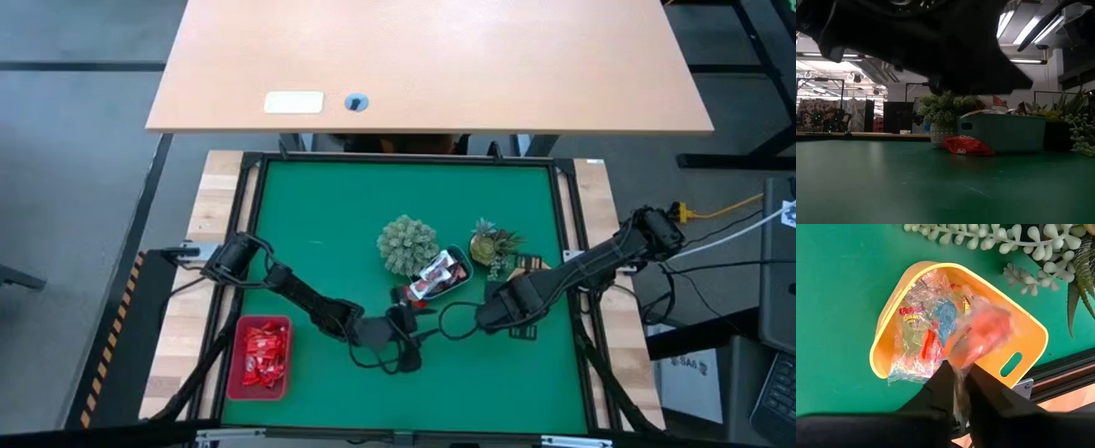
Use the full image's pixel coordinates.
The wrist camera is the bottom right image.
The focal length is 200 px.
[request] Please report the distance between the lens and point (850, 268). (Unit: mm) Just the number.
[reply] 162
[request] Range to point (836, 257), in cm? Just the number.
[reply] 15.5
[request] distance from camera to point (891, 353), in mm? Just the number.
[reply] 168
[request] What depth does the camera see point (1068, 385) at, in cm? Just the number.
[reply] 36.0
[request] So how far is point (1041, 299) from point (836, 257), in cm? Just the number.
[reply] 22.4
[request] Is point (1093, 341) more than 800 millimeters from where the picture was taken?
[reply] no
